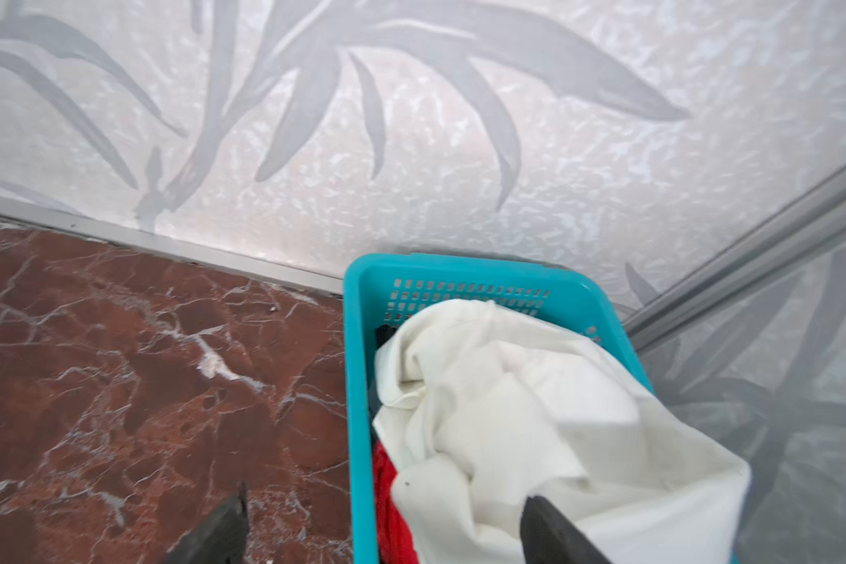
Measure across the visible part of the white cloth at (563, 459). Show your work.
Actual size ~ 20.2 cm
Opposite edges: (391, 459), (740, 459)
Size in pixels = 740 - 391 = 349 px
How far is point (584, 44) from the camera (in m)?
0.23
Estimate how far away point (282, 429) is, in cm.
31.6
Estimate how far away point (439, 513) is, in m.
0.14
